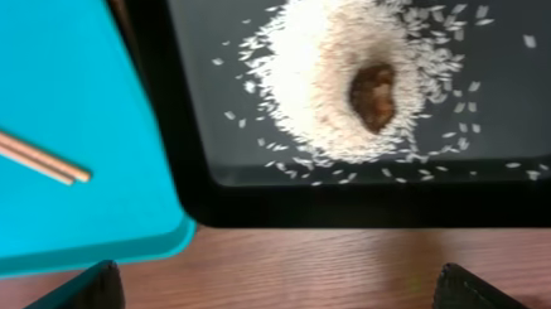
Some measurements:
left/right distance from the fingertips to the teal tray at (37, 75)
Left by 0.187 meters

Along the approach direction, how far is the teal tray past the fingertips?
0.232 meters

